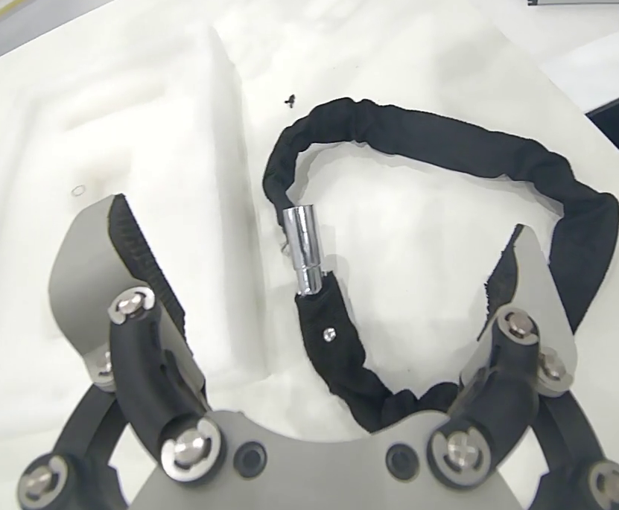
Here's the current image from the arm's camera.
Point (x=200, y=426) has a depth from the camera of 0.068 m.
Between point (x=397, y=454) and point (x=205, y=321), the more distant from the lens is point (x=205, y=321).
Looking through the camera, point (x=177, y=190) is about 0.241 m away.
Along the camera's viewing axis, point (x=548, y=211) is 0.204 m out.
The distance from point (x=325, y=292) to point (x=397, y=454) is 0.136 m.
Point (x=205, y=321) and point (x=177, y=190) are 0.095 m apart.
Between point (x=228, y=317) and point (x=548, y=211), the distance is 0.196 m.
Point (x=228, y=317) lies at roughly 0.197 m from the camera.
